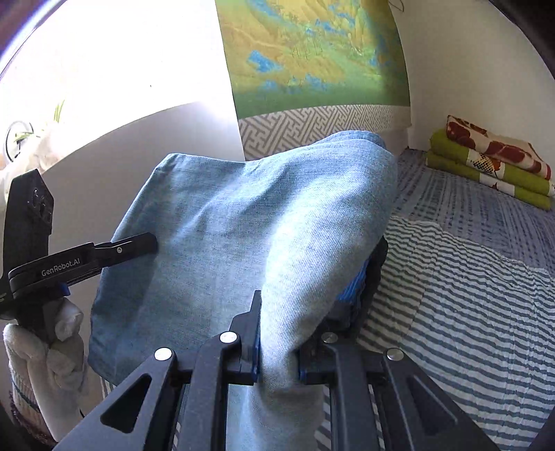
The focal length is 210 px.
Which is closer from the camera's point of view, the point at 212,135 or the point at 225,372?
the point at 225,372

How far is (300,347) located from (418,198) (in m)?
0.850

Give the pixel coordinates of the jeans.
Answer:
(243,226)

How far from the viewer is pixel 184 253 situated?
0.196m

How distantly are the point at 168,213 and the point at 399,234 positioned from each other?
1.903 ft

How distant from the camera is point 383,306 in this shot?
0.379 meters

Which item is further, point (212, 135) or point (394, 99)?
point (394, 99)

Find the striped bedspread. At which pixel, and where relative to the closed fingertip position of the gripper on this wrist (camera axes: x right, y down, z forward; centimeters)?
[451, 312], offset (35.4, 11.6, 17.9)

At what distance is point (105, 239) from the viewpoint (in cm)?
33.2

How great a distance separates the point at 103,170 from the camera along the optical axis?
304mm

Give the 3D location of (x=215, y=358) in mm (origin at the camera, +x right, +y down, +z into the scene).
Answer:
(-22, 42, 64)

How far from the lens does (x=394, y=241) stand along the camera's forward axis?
0.529m

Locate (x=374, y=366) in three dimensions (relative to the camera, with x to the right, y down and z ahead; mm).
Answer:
(36, 47, 63)

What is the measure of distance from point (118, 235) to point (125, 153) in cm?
25.1

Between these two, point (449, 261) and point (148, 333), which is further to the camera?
point (449, 261)

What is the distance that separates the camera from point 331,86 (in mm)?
529

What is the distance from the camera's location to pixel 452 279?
370 millimetres

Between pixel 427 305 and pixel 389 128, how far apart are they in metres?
0.923

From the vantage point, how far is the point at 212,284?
6.61 inches
